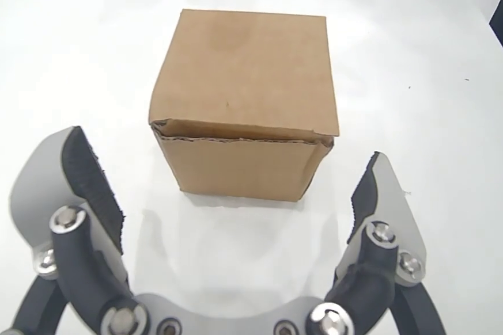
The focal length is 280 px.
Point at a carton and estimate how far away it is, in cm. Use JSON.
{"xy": [244, 103], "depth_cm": 12.1}
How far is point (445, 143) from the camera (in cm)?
19.5
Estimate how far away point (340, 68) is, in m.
0.237
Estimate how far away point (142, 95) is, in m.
0.234
